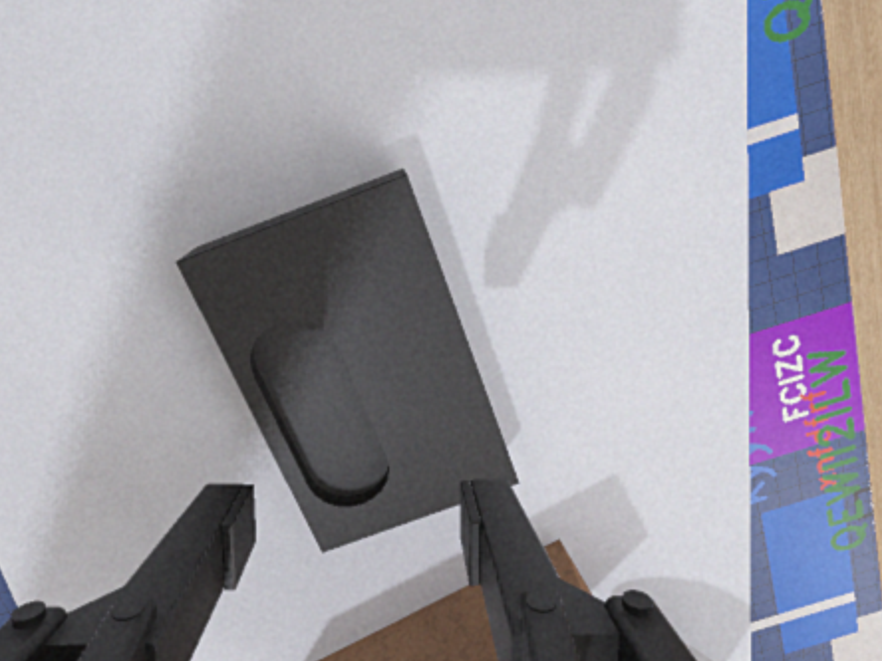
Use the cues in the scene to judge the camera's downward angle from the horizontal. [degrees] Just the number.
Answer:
69
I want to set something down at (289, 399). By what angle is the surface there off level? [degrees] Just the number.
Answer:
0
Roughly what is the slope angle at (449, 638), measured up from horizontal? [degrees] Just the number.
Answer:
90
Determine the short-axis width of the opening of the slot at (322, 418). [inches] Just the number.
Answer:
1.2
